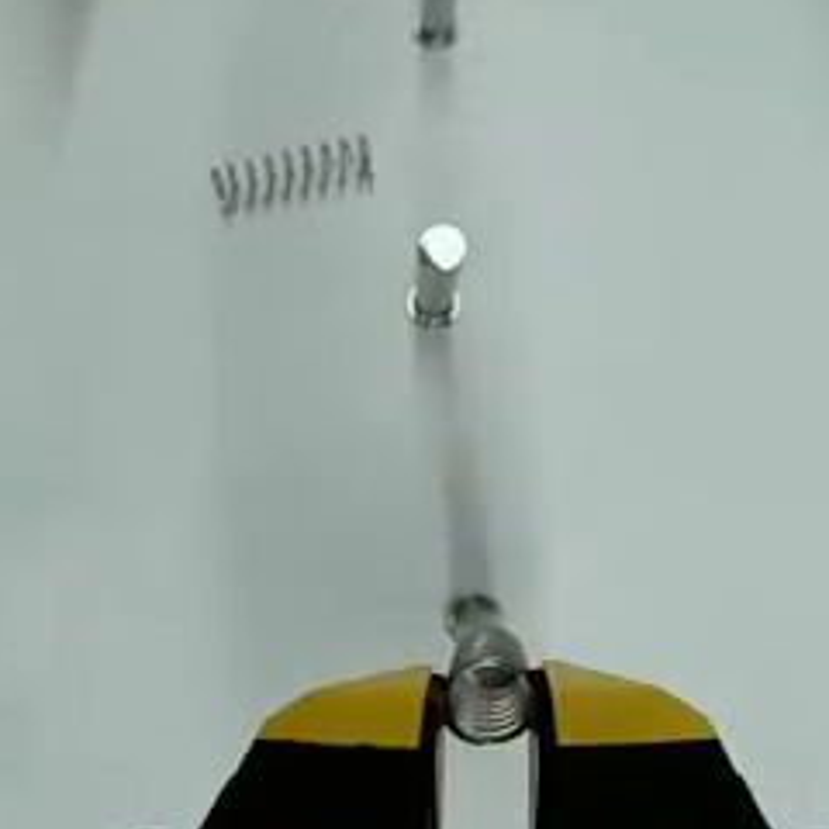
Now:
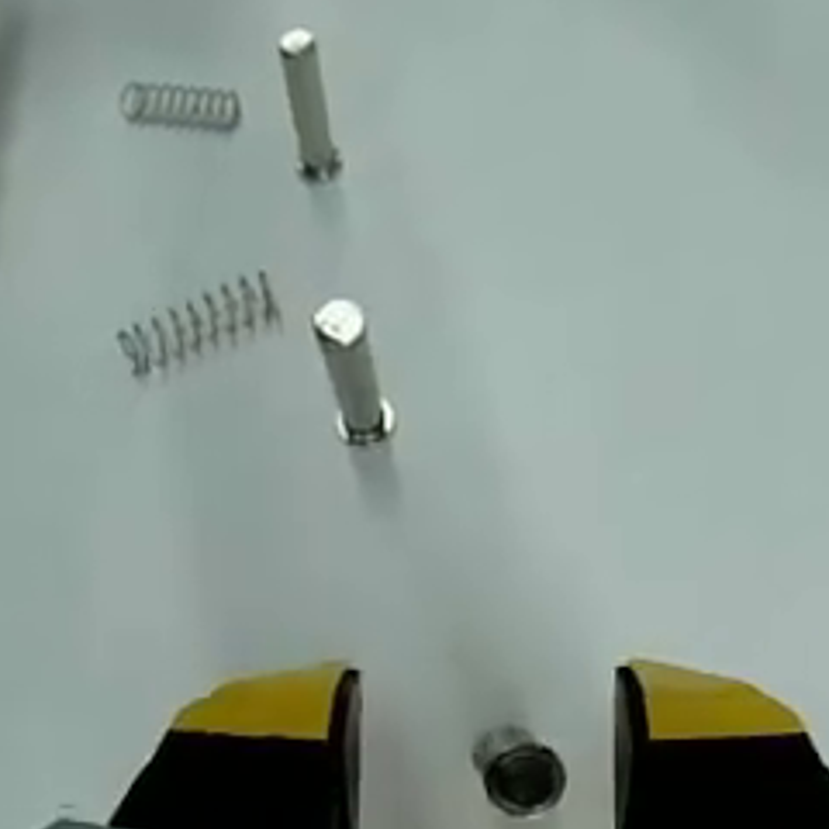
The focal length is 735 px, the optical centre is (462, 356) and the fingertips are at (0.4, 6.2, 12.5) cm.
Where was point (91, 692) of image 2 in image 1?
[130, 516]
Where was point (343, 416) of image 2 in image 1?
[415, 295]
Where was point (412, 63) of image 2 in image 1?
out of view
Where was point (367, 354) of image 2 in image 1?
[457, 274]
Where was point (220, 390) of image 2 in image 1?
[300, 242]
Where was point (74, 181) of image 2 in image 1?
out of view
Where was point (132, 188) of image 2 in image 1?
[241, 10]
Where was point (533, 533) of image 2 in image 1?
[554, 447]
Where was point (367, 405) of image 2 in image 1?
[441, 295]
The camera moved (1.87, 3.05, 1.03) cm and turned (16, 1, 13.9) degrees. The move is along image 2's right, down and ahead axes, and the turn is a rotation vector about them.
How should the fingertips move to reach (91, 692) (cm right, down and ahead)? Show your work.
Same point in image 1: (130, 516)
Lens distortion: too large to triangulate
Depth by eye ≈ 17.0 cm
Right of the camera ≈ -10.3 cm
Down from the camera ≈ 9.4 cm
Offset = (right, down, depth) - fingertips = (-10.3, 9.4, 17.0) - (0.4, 6.2, 12.5) = (-10.7, 3.2, 4.5) cm
Between the fingers? no
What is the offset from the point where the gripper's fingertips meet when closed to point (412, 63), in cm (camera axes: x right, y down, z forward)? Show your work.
Same point in image 1: out of view, so can't triangulate
Depth by eye ≈ 28.5 cm
Right of the camera ≈ -2.0 cm
Down from the camera ≈ -12.0 cm
Offset = (right, down, depth) - fingertips = (-2.0, -12.0, 28.5) - (0.4, 6.2, 12.5) = (-2.4, -18.2, 16.0) cm
Between the fingers? no
